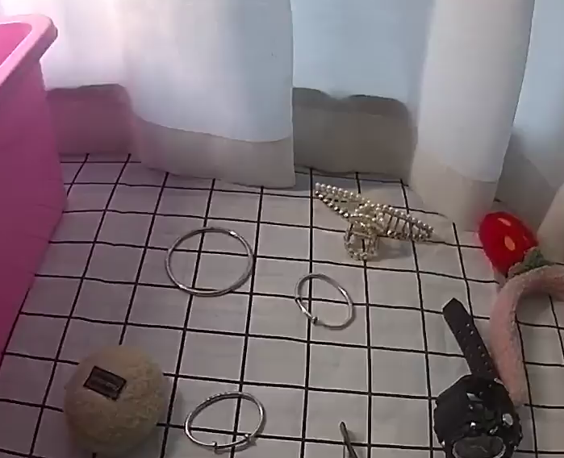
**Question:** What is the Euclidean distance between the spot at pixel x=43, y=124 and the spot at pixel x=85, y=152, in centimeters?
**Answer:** ~14.6cm

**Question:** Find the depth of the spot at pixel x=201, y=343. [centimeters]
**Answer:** ~36.2cm

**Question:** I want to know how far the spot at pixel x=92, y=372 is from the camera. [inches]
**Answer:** ~11.6in

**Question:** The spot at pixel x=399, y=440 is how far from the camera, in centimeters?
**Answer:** ~32.3cm

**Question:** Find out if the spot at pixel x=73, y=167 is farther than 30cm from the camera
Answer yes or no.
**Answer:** yes

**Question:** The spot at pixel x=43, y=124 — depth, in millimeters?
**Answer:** ~363mm

